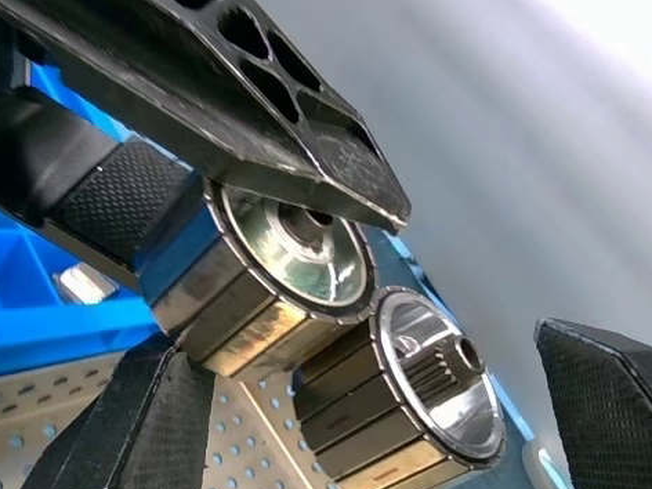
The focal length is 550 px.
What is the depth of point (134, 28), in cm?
6.7
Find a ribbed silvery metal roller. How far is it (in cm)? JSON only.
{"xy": [398, 410], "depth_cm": 9.1}
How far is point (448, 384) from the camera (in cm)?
10.3
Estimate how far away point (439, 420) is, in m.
0.099
